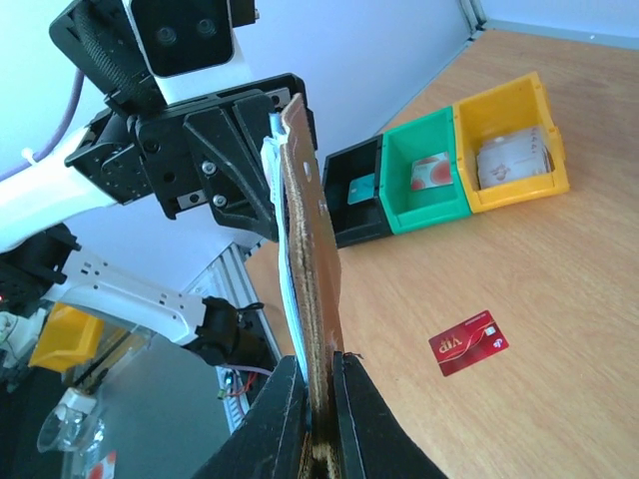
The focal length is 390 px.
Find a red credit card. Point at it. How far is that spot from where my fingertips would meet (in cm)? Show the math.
Where the fingertips would meet: at (319, 375), depth ≈ 9.5 cm
Red credit card: at (475, 338), depth ≈ 47.8 cm
Forward = object depth - fingertip depth = 47.8 - 9.5 = 38.3 cm
Right of the fingertips ≈ 19.4 cm
Down from the fingertips ≈ 9.1 cm
Straight-line distance = √(forward² + right² + down²) = √(38.3² + 19.4² + 9.1²) = 43.9 cm
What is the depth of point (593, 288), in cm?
43.1
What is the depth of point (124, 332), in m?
1.000
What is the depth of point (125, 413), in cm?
82.0
